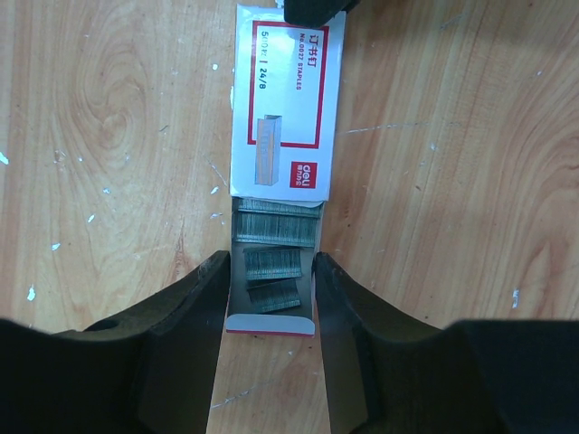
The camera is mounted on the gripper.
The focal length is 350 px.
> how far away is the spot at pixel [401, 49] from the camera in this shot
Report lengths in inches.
5.4 in
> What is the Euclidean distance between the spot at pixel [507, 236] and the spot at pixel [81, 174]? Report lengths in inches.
7.2 in
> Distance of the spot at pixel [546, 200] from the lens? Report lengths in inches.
5.9 in
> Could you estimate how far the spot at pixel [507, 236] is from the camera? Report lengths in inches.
6.0 in
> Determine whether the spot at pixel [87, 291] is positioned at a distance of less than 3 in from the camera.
no
